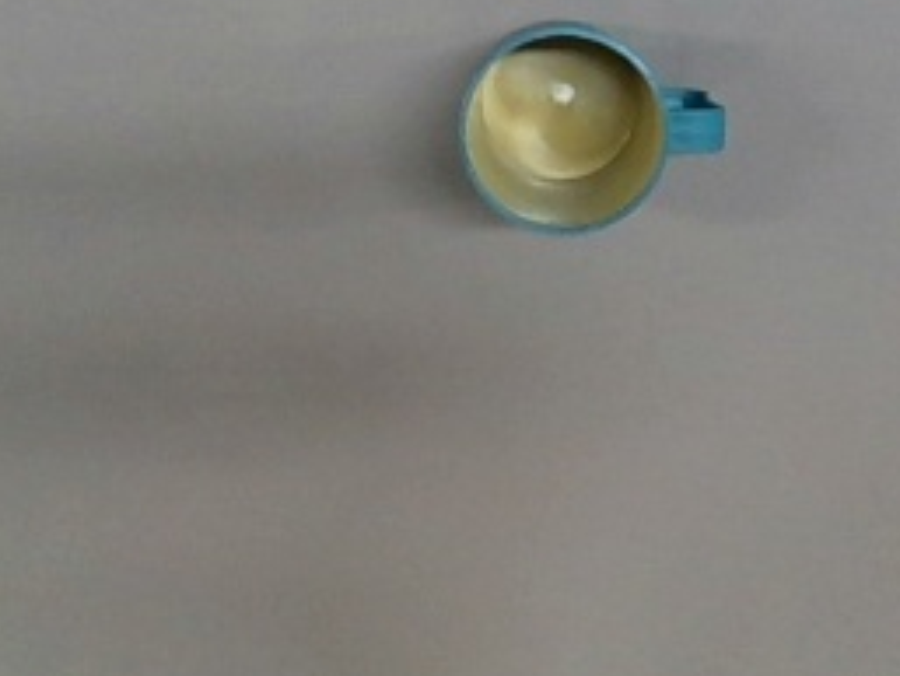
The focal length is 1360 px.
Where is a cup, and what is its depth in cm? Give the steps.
Position in the image: (576, 127)
Edge pixels: (476, 191), (648, 70)
Size in the image = √((648 - 476)² + (191 - 70)²) = 210 px
Actual size ≈ 9.1 cm
Distance = focal length × actual size / size in the image = 1360 × 9.1 / 210 = 58.9 cm
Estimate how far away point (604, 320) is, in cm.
64.5
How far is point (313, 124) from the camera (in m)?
0.626
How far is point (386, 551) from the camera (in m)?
0.672
